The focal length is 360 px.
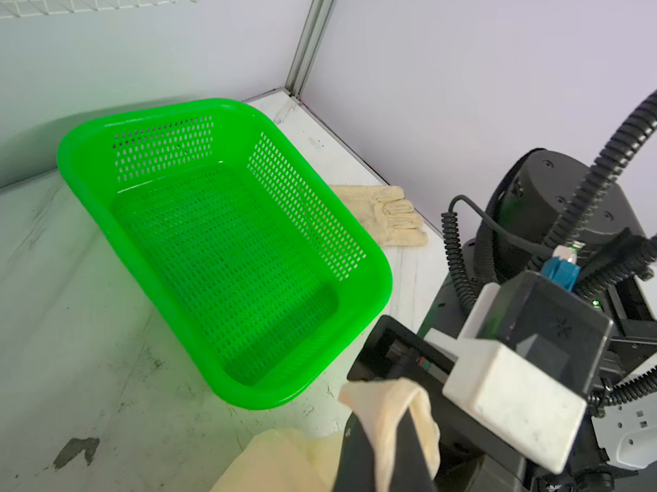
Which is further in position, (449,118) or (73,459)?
(449,118)

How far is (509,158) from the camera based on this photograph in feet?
2.039

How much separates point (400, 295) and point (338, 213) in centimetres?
18.5

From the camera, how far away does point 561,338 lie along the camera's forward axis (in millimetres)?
101

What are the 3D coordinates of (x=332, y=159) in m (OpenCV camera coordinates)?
(0.011, -0.168, 0.732)

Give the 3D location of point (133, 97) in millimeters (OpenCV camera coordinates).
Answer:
(-269, -199, 543)

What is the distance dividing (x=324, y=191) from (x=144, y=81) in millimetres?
288

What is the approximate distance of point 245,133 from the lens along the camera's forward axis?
578 millimetres

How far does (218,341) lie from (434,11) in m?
0.590

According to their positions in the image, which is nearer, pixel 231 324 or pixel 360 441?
pixel 360 441

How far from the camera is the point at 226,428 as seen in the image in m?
0.435

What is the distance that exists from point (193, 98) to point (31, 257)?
31.9cm

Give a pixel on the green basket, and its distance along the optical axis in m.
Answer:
[216,258], 0.526 m

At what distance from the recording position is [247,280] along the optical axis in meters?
0.527

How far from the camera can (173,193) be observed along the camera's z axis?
1.813 feet

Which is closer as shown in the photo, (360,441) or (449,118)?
(360,441)

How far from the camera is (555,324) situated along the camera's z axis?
0.336 ft

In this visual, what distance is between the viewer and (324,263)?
574 millimetres
